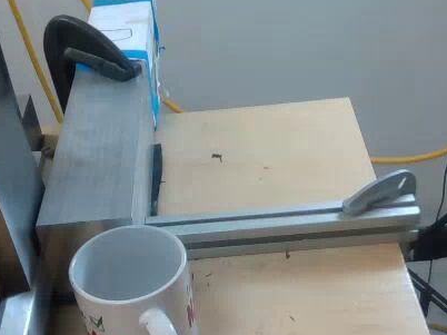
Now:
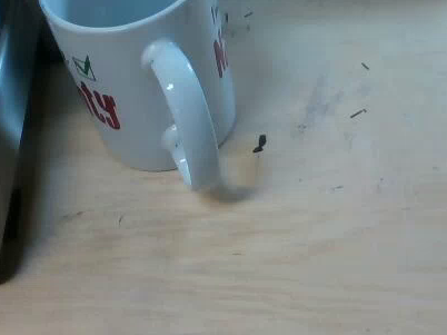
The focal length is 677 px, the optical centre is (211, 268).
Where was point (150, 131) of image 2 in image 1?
out of view
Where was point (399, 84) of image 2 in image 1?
[316, 332]
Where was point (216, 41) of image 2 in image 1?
[188, 306]
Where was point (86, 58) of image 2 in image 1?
[100, 317]
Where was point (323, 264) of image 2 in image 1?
out of view
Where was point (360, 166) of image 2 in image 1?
out of view
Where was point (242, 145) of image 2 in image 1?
out of view
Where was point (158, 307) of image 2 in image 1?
out of view
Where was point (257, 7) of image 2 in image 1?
[215, 269]
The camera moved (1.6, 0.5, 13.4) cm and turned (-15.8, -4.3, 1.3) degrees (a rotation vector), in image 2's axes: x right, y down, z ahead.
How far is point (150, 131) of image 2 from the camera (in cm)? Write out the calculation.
In image 1: out of view, so can't triangulate
Depth by eye ≈ 34.6 cm
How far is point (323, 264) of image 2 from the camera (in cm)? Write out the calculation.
In image 1: out of view, so can't triangulate
Depth by eye ≈ 32.5 cm
